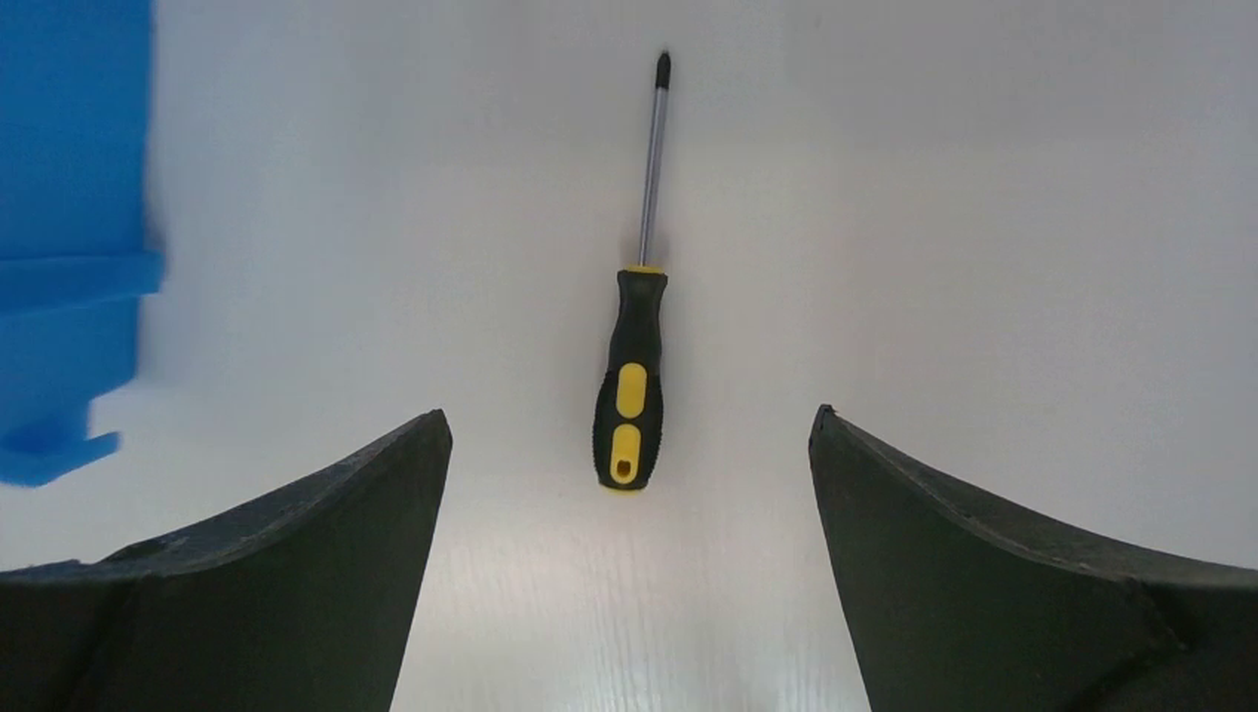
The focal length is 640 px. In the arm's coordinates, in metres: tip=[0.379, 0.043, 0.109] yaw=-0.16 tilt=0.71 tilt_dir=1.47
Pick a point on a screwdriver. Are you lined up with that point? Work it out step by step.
Screwdriver: at (631, 393)
Spot straight below the gripper: (639, 363)
Error right in the picture ~ -0.003 m
Error up in the picture ~ -0.011 m
Picture right, in the arm's axes = (cos(yaw), sin(yaw)) = (cos(-0.16), sin(-0.16)) = (0.987, -0.159)
Picture up, in the arm's axes = (-sin(yaw), cos(yaw)) = (0.159, 0.987)
Move = error right * picture right + error up * picture up = -0.003 * (0.987, -0.159) + (-0.011) * (0.159, 0.987) = (-0.005, -0.010) m
New position = tip + move = (0.379, 0.043) + (-0.005, -0.010) = (0.374, 0.033) m
Distance to move = sqrt((-0.005)**2 + (-0.010)**2) = 0.011 m
Lined up (within 0.02 m)? 0.011 < 0.02, so yes
